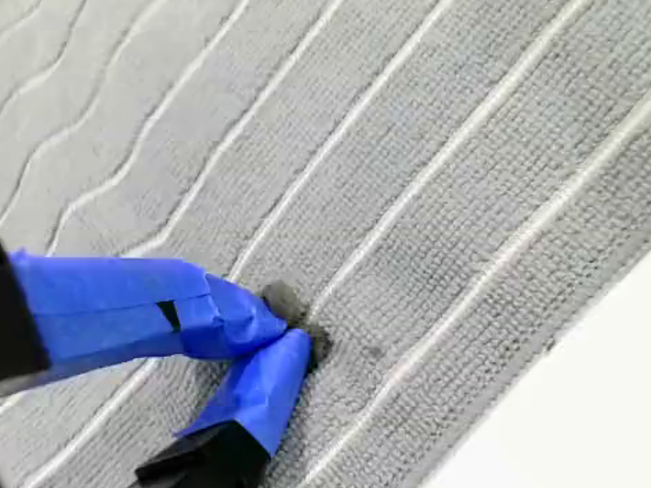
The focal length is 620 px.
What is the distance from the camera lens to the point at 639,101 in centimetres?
12.0

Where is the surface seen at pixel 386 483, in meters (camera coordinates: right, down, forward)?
(0.012, 0.049, 0.125)

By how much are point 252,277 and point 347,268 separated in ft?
0.082

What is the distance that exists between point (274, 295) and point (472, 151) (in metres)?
0.055

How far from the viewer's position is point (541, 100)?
12.8 centimetres

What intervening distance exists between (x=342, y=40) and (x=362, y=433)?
0.092 m

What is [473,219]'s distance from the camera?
5.06 inches

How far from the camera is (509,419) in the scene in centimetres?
11.6

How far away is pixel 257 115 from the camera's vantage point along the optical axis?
16.0 cm

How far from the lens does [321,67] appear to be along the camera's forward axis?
0.506 ft

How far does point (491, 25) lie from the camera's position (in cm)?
13.7

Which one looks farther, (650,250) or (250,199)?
(250,199)

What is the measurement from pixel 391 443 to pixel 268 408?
0.030 metres

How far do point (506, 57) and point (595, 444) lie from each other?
8.0 cm

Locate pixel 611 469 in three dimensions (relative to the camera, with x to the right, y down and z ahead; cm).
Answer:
(5.0, 3.9, 10.6)

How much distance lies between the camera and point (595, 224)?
0.118 m

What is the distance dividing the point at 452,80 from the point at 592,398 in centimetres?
7.2

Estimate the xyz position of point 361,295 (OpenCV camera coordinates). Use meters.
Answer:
(0.008, 0.011, 0.135)

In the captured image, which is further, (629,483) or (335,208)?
(335,208)

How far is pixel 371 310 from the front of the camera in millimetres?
133
